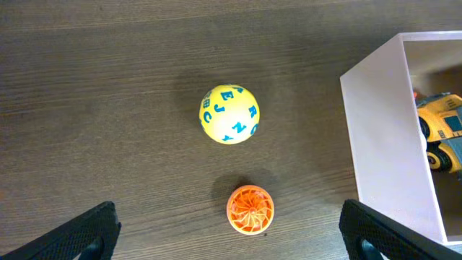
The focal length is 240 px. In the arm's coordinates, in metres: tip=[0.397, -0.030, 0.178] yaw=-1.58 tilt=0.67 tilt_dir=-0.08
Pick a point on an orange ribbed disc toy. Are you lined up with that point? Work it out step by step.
Orange ribbed disc toy: pixel (250, 204)
Spot straight below the gripper: (221, 192)
Offset right in the picture ≈ 0.031 m
Offset up in the picture ≈ -0.012 m
Picture right, in the arm's axes = (cos(yaw), sin(yaw)) = (cos(-1.58), sin(-1.58)) = (-0.009, -1.000)
Picture up, in the arm's axes = (-sin(yaw), cos(yaw)) = (1.000, -0.009)
Move = offset right × picture right + offset up × picture up = 0.031 × (-0.009, -1.000) + (-0.012) × (1.000, -0.009) = (-0.012, -0.031) m
New position = tip + move = (0.397, -0.030) + (-0.012, -0.031) = (0.385, -0.061) m
Length of the move = √((-0.012)² + (-0.031)²) = 0.033 m
Lined up (within 0.02 m)? 0.033 ≥ 0.02, so no
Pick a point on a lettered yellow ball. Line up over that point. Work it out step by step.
Lettered yellow ball: pixel (229, 110)
Spot straight below the gripper: (221, 192)
Offset right in the picture ≈ 0.006 m
Offset up in the picture ≈ 0.081 m
Picture right, in the arm's axes = (cos(yaw), sin(yaw)) = (cos(-1.58), sin(-1.58)) = (-0.009, -1.000)
Picture up, in the arm's axes = (-sin(yaw), cos(yaw)) = (1.000, -0.009)
Move = offset right × picture right + offset up × picture up = 0.006 × (-0.009, -1.000) + 0.081 × (1.000, -0.009) = (0.081, -0.007) m
New position = tip + move = (0.397, -0.030) + (0.081, -0.007) = (0.478, -0.037) m
Length of the move = √(0.081² + (-0.007)²) = 0.081 m
Lined up before moving (within 0.02 m)? 0.081 ≥ 0.02, so no
